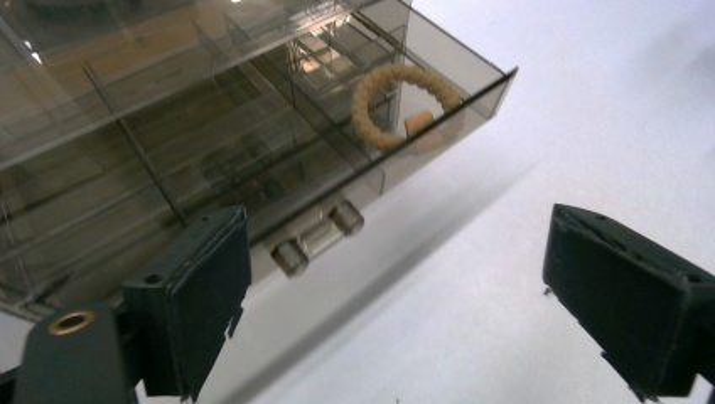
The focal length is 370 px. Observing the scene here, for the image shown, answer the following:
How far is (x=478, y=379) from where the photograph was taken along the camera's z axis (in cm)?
18.2

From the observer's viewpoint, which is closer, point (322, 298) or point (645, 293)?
point (645, 293)

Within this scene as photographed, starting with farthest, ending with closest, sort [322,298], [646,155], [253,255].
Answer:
[646,155] > [322,298] > [253,255]

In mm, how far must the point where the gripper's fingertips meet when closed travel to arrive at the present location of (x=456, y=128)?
70

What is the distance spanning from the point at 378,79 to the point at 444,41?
0.036 m

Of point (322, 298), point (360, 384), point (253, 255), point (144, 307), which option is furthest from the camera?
point (322, 298)

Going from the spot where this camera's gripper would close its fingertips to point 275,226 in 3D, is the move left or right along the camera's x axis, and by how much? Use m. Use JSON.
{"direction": "left", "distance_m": 0.037}

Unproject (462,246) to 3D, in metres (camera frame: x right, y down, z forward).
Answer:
(0.064, 0.027, 0.222)

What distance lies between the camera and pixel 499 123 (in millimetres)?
277

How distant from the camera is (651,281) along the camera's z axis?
2.53 inches

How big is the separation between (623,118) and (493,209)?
0.470 feet

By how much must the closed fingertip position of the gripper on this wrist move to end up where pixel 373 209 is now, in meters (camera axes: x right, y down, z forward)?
(0.001, -0.003, 0.122)

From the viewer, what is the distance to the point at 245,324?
0.197m

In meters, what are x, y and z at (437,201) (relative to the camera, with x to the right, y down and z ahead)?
(0.052, -0.001, 0.239)

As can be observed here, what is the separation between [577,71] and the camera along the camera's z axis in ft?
1.021

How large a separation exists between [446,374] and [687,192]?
208 millimetres

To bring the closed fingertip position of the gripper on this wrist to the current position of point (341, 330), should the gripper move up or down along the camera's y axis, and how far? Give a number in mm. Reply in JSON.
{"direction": "down", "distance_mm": 61}

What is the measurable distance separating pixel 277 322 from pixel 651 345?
168 mm

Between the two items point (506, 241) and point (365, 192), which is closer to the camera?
point (365, 192)

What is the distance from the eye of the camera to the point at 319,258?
8.57 inches

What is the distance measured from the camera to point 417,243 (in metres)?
0.223

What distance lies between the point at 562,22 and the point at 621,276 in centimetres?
36.7

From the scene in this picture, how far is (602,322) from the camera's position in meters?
0.077

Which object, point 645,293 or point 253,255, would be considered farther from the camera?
point 253,255

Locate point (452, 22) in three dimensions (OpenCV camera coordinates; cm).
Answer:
(9.1, -17.3, 35.0)

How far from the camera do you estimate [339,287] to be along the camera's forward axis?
208mm
